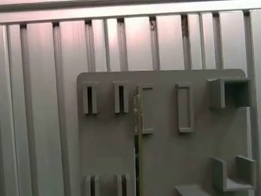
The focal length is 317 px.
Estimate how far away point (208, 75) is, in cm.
38.4
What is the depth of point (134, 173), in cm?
37.9
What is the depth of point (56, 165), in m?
0.385
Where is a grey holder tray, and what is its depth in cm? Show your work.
Location: (184, 155)
Opposite edges: (80, 164), (254, 161)
Apparent size = sqrt((254 - 80)^2 + (164 - 161)^2) = 174 px
Actual size: about 19.9 cm
Distance from the camera = focal length * actual size / apparent size = 317 * 19.9 / 174 = 36.3 cm
